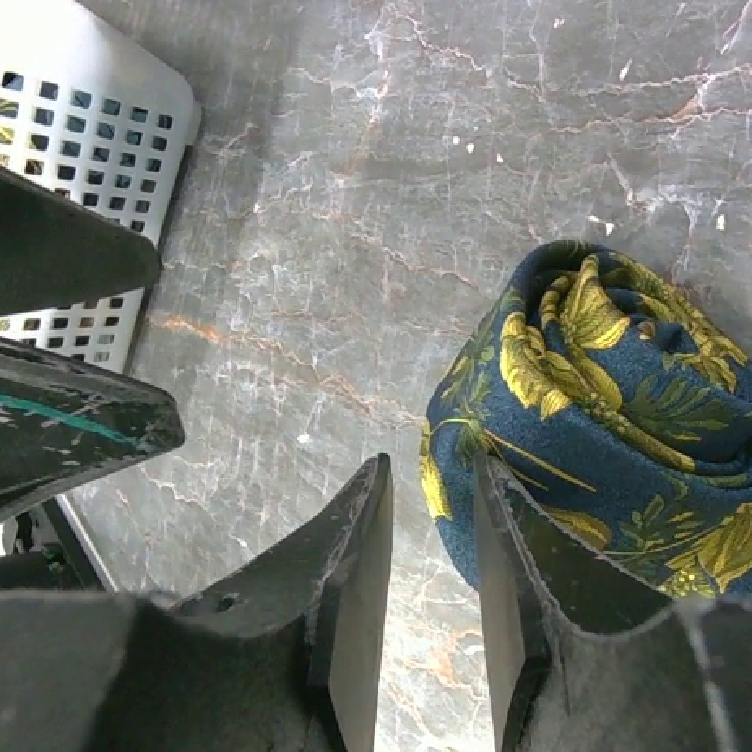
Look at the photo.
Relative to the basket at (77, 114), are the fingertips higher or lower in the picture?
Lower.
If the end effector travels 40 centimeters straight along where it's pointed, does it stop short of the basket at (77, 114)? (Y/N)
N.
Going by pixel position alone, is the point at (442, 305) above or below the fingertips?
Above.
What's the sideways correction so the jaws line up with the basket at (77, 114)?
Left 14.8 centimeters.
